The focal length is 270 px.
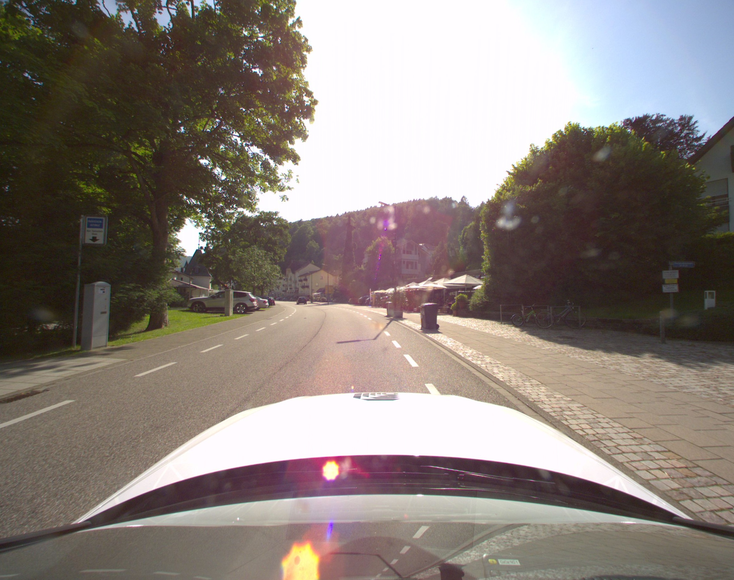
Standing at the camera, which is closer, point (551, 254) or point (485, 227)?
point (551, 254)

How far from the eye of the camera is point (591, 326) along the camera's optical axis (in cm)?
1033

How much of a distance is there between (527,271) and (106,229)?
1631cm

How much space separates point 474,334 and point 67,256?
476 inches

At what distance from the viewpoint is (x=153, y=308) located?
10194 millimetres

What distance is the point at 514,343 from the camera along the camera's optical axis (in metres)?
7.77

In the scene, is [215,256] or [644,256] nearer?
[644,256]

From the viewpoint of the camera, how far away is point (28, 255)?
6.70 m

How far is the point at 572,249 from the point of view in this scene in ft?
42.9

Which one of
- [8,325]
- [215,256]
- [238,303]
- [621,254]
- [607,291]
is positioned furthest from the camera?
[215,256]

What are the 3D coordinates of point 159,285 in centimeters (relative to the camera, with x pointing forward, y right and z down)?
(1026, -797, -10)

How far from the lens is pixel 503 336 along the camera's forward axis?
30.2 ft

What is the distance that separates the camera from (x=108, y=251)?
7640 millimetres

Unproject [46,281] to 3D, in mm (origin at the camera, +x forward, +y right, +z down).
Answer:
(6980, -8279, -163)

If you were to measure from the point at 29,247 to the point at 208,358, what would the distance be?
5.34 metres

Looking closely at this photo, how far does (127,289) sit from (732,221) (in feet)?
107

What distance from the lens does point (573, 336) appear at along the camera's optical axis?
8.82 m

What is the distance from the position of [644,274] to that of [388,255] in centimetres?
4526

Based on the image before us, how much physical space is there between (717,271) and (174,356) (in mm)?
25048

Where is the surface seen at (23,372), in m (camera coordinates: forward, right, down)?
(5.21, -6.61, 1.57)

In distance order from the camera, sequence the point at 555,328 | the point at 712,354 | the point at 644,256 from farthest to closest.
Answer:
the point at 644,256, the point at 555,328, the point at 712,354

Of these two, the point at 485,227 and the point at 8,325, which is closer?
the point at 8,325

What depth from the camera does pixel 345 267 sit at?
69.2 m
